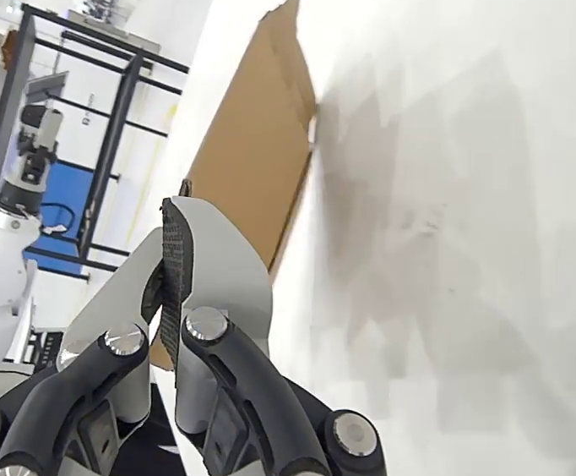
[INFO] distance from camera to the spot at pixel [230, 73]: 52.8 centimetres
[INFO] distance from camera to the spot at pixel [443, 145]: 23.2 centimetres
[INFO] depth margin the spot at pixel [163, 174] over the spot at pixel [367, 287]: 44.2 centimetres
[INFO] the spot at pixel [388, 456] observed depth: 21.6 centimetres
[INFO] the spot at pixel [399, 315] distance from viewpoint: 23.2 centimetres
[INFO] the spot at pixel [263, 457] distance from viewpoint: 6.7 centimetres
